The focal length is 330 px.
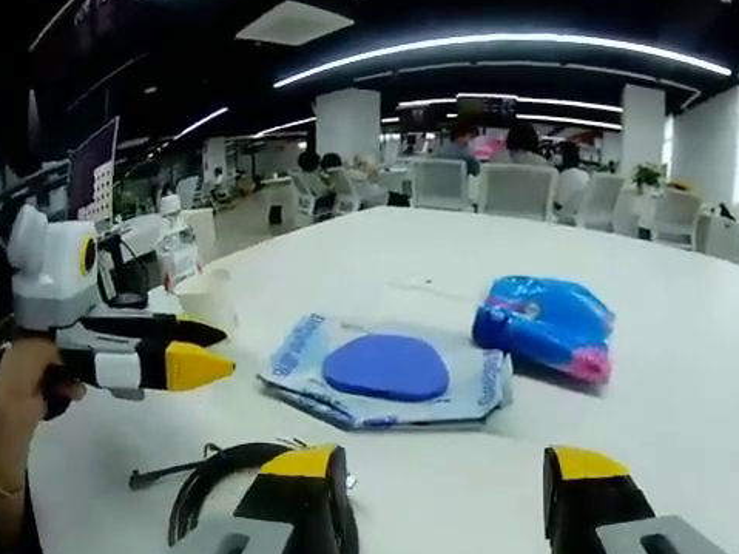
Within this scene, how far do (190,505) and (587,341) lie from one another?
0.338 meters

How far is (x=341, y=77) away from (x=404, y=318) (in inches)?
215.14

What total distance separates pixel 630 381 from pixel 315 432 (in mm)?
289

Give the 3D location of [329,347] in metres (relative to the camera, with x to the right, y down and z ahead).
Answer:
(-0.040, 0.068, 0.313)

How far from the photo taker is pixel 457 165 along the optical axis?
91.55 inches

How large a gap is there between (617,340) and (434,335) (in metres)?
0.219

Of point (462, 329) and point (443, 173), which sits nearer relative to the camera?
point (462, 329)

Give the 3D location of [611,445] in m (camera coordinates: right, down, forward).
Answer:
(0.174, 0.124, 0.167)

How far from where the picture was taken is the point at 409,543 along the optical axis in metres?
0.137

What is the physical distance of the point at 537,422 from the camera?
8.19 inches

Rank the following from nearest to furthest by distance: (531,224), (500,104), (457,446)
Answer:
1. (457,446)
2. (531,224)
3. (500,104)

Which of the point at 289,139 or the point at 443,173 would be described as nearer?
the point at 443,173

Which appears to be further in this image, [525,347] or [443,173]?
[443,173]

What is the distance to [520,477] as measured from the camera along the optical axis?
6.53 inches

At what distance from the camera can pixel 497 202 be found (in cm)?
186.5

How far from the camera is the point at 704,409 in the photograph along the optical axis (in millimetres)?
158

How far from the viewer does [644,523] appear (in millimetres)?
36

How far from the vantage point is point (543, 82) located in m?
4.066

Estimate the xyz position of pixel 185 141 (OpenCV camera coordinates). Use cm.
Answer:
(-345.5, -248.2, 491.8)

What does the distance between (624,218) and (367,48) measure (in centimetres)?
381.6

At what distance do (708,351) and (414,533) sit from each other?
15.92 inches

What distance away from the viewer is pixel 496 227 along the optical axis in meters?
0.815

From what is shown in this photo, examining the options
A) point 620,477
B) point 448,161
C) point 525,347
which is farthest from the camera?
point 448,161
